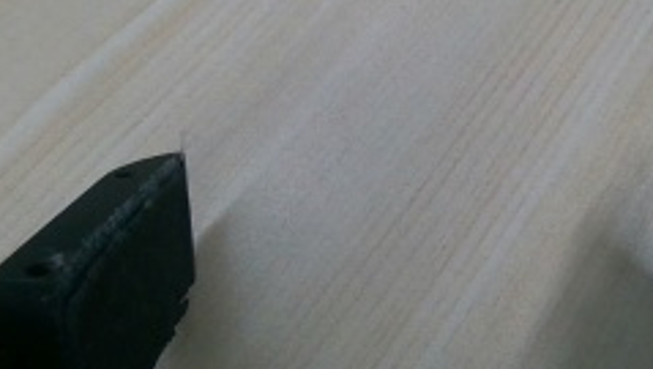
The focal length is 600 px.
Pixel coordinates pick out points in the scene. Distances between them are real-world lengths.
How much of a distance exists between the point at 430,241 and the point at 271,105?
0.041 m

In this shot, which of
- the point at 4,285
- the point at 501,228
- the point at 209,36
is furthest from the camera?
the point at 209,36

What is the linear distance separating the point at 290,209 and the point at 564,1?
0.246 feet

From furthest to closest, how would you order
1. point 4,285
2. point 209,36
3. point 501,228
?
point 209,36 > point 501,228 > point 4,285

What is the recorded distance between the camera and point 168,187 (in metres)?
0.082

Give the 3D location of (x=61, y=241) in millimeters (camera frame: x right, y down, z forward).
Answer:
(-29, 6, 68)

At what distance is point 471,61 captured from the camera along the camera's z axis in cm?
12.0

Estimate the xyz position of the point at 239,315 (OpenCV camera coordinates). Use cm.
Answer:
(-1.4, 2.2, 10.2)

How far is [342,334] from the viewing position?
0.100 metres

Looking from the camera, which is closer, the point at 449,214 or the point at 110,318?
the point at 110,318

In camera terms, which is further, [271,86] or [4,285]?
[271,86]

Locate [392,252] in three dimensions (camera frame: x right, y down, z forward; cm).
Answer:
(1.2, 1.2, 10.5)

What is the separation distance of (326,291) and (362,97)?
1.54 inches

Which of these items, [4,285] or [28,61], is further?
[28,61]

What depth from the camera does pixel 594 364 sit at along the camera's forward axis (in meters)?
0.095

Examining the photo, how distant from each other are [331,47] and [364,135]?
0.022 m

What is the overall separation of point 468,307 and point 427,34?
0.057 metres

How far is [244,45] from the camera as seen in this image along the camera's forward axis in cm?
12.5

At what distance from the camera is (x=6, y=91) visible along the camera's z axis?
0.124 metres

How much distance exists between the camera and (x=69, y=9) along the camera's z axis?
0.430 feet

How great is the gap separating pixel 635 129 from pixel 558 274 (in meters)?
0.034

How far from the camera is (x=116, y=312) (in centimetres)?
7.0

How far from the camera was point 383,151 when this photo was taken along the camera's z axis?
113mm
